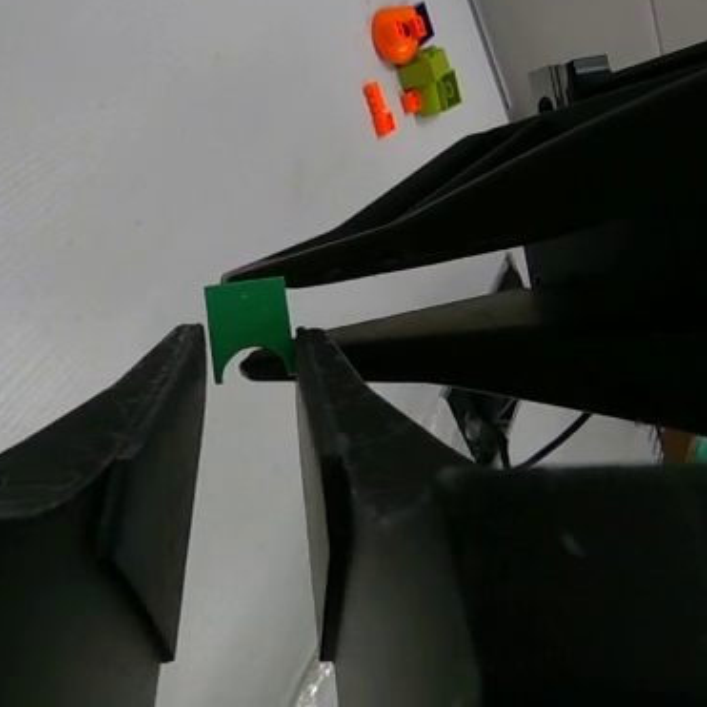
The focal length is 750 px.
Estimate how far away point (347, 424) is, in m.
0.092
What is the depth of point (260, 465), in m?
0.464
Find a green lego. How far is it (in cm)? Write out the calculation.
Position in the image: (250, 311)
Edges: (211, 334), (290, 324)
Span in the image = sqrt((290 - 211)^2 + (334 - 324)^2) = 80 px
Actual span: about 1.5 cm
Distance = focal length * actual span / span in the image = 750 * 1.5 / 80 = 14.1 cm
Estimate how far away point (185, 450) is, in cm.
13.1
